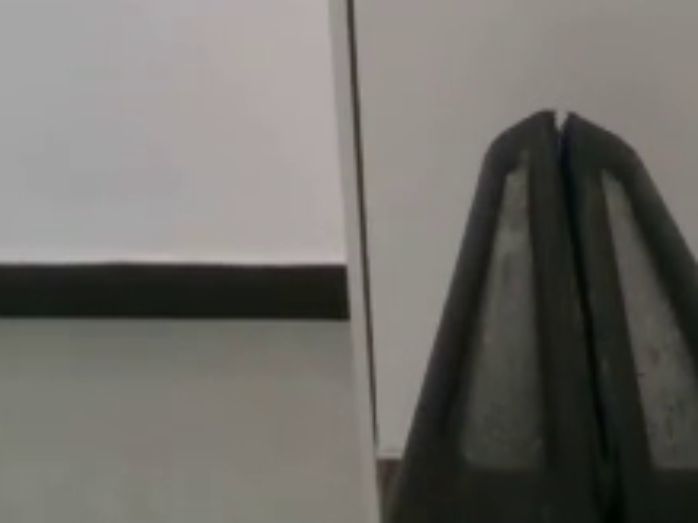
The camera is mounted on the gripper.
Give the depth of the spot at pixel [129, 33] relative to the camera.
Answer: Estimated at 90.8 centimeters.
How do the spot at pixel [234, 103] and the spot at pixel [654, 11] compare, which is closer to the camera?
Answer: I'd say the spot at pixel [654, 11].
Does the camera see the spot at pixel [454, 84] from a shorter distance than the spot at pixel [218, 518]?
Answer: yes
